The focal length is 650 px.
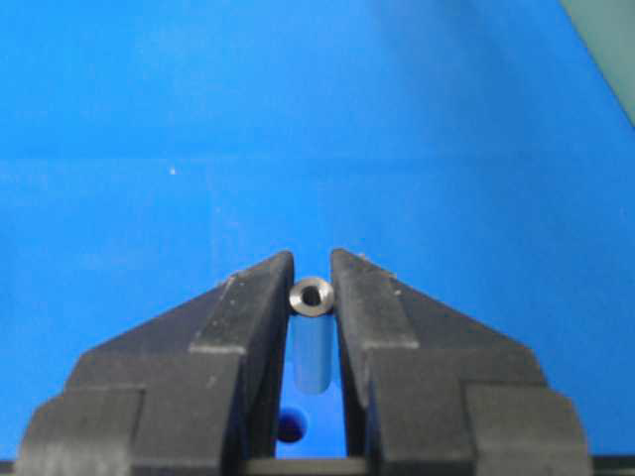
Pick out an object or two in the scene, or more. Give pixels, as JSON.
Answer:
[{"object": "shaft", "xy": [313, 336]}]

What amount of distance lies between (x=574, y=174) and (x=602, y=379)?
134mm

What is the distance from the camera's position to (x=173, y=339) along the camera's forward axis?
8.8 centimetres

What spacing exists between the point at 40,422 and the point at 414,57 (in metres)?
0.40

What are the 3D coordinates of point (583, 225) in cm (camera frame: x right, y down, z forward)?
(15.0, -1.2, 35.8)

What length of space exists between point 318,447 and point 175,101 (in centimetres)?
23.3

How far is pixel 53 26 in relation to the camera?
40.5cm

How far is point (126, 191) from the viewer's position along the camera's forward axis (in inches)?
13.17

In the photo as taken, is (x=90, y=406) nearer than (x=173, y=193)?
Yes

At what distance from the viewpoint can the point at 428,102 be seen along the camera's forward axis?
15.92 inches

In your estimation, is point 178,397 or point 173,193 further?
point 173,193

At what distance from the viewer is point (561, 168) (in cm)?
38.3

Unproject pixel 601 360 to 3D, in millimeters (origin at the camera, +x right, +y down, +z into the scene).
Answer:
(137, 54, 307)

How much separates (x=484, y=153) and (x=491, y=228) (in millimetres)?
57

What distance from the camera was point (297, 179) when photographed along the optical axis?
0.35 metres

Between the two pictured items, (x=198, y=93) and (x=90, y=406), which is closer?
(x=90, y=406)

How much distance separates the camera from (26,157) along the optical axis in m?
0.34

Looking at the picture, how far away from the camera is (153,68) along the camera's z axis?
393 millimetres
